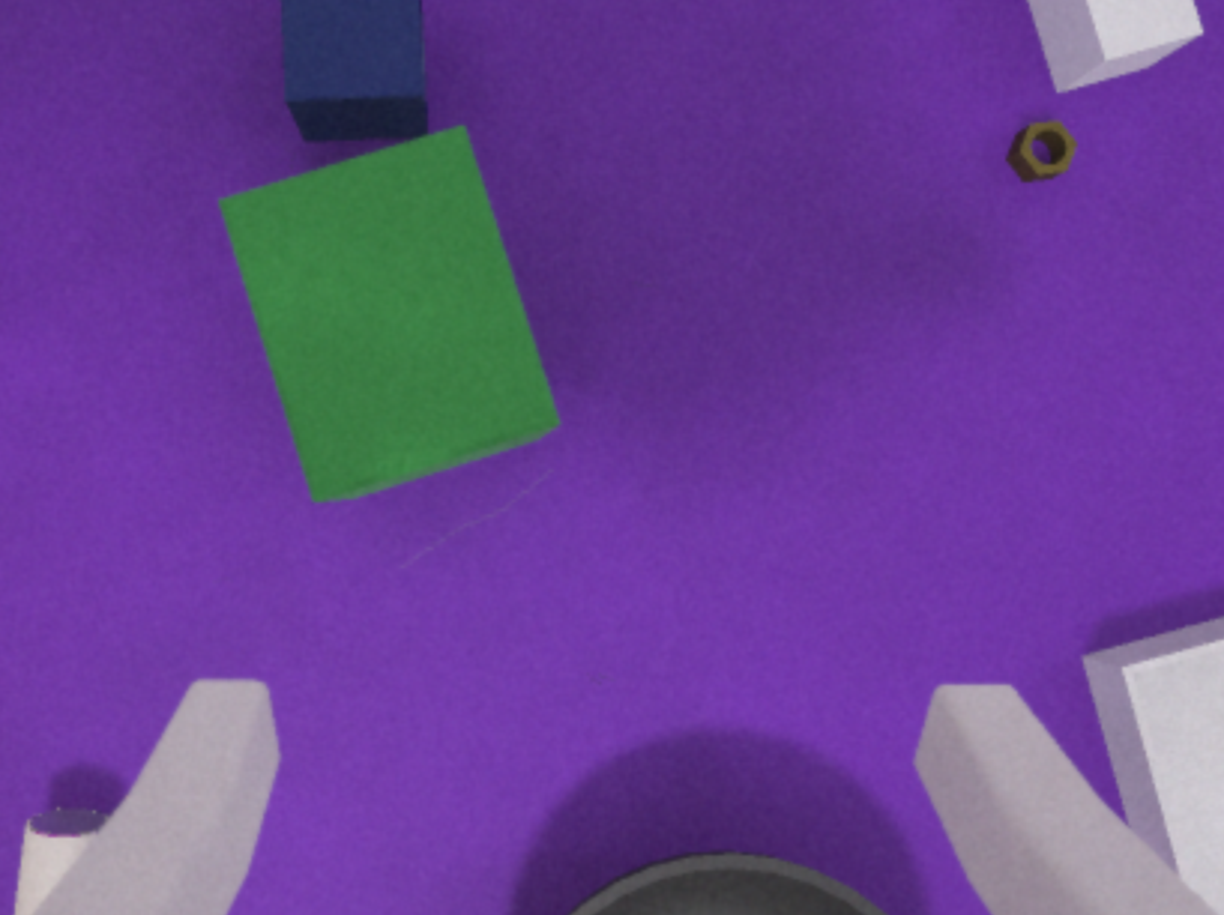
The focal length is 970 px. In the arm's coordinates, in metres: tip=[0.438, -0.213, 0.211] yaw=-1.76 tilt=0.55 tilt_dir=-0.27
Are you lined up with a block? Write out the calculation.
Block: pixel (390, 315)
Spot straight below the gripper: (536, 609)
Error right in the image ≈ -0.031 m
Error up in the image ≈ 0.062 m
Image right, in the arm's axes = (cos(yaw), sin(yaw)) = (cos(-1.76), sin(-1.76)) = (-0.188, -0.982)
Image up, in the arm's axes = (-sin(yaw), cos(yaw)) = (0.982, -0.188)
Move = error right × image right + error up × image up = -0.031 × (-0.188, -0.982) + 0.062 × (0.982, -0.188) = (0.067, 0.019) m
Goal = tip + move = (0.438, -0.213) + (0.067, 0.019) = (0.505, -0.194) m
Length of the move = √(0.067² + 0.019²) = 0.070 m
Lined up (within 0.02 m)? 0.070 ≥ 0.02, so no
